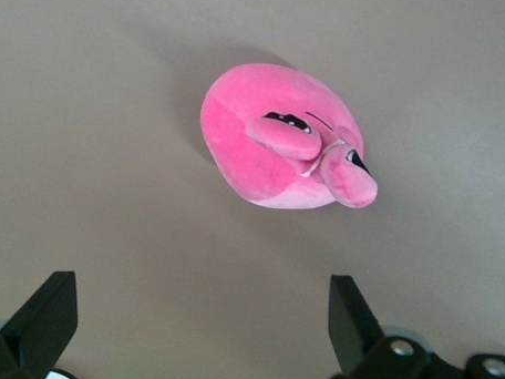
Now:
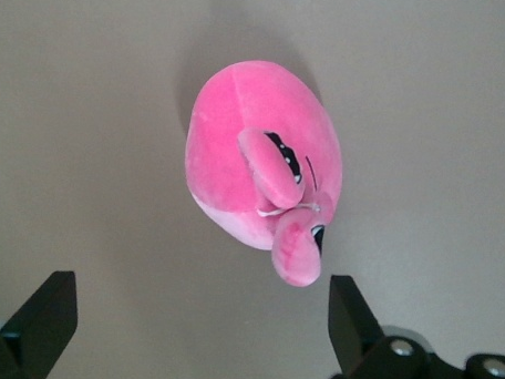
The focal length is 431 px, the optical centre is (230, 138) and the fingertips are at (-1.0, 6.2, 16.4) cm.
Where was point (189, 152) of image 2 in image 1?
[225, 172]
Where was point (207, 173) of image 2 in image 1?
[247, 176]
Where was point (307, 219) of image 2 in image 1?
[338, 154]
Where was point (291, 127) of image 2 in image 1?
[280, 100]
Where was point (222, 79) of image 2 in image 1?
[209, 104]
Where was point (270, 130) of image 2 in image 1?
[265, 112]
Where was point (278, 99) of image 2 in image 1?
[256, 87]
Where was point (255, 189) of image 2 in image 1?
[287, 160]
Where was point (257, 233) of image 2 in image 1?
[314, 191]
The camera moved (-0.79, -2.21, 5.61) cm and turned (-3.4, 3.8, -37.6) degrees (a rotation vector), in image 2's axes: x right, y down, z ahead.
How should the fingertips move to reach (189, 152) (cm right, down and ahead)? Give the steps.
Same point in image 1: (225, 172)
Lens distortion: small
Without the rotation = (225, 172) rotated by (3.4, -3.8, 37.6) degrees = (187, 129)
Parallax in y = 129 - 152 = -23 px
Pixels from centre = 129 - 138 = -9 px
Depth = (focal length × move down - pixels from centre × move ahead) / parallax = (431 × (-2.21) - (-9) × 5.61) / (-23) = (-952.51 - (-50.49)) / (-23) = -902.02 / (-23) = 39.2 cm
Right of the camera = (x - centre x) × depth / focal length = (189 - 230) × 39.2 / 431 = -3.7 cm
Down from the camera = (y - centre y) × depth / focal length = (152 - 138) × 39.2 / 431 = 1.3 cm
From the fingertips = (right, down, depth) - fingertips = (-3.7, 1.3, 39.2) - (-1.0, 6.2, 16.4) = (-2.7, -4.9, 22.8) cm
Would the fingertips close on that exact spot? no
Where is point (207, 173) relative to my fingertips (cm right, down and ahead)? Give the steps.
Same point in image 1: (247, 176)
Lens distortion: small
Without the rotation = (247, 176) rotated by (3.4, -3.8, 37.6) degrees = (202, 146)
Parallax in y = 146 - 173 = -27 px
Pixels from centre = 146 - 138 = 8 px
Depth = (focal length × move down - pixels from centre × move ahead) / parallax = (431 × (-2.21) - 8 × 5.61) / (-27) = (-952.51 - 44.88) / (-27) = -997.39 / (-27) = 36.9 cm
Right of the camera = (x - centre x) × depth / focal length = (207 - 230) × 36.9 / 431 = -2.0 cm
Down from the camera = (y - centre y) × depth / focal length = (173 - 138) × 36.9 / 431 = 3.0 cm
From the fingertips = (right, down, depth) - fingertips = (-2.0, 3.0, 36.9) - (-1.0, 6.2, 16.4) = (-1.0, -3.2, 20.5) cm
Would the fingertips close on that exact spot? no
